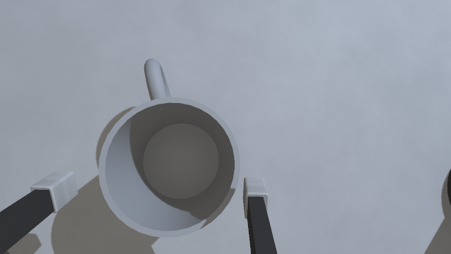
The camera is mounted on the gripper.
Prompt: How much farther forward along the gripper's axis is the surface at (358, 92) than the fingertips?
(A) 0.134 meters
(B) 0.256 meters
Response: (A) 0.134 meters

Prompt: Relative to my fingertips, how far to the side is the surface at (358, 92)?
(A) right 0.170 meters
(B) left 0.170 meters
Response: (A) right 0.170 meters

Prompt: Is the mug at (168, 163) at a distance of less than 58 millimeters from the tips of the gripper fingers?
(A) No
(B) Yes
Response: (A) No

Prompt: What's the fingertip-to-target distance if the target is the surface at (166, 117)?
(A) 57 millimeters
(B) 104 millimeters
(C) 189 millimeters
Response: (A) 57 millimeters

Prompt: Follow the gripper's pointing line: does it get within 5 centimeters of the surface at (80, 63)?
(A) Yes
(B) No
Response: (B) No

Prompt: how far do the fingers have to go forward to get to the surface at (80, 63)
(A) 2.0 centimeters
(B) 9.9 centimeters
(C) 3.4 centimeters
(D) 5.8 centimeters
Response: (B) 9.9 centimeters

